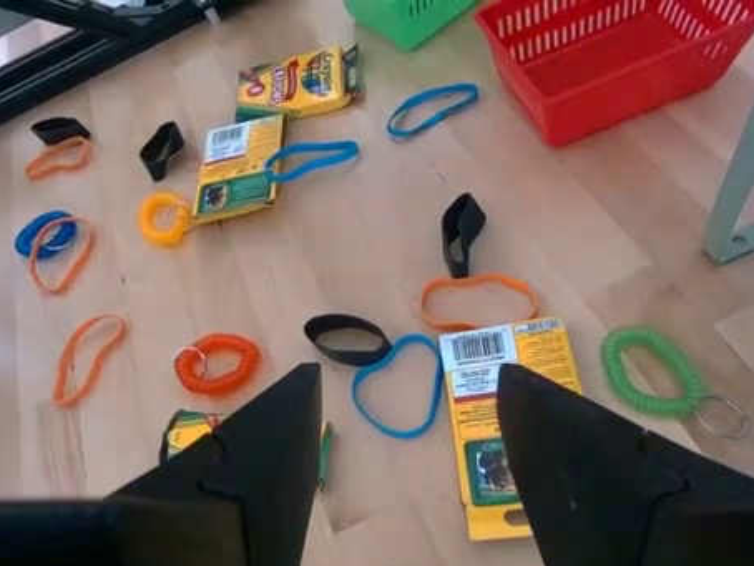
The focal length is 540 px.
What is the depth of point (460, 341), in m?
0.314
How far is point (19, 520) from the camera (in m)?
0.034
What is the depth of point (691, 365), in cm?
28.3
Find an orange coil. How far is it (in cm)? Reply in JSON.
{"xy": [215, 342], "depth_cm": 36.5}
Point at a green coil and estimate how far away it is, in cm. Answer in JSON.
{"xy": [680, 407], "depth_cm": 27.3}
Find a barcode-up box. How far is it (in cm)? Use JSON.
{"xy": [528, 342], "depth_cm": 30.2}
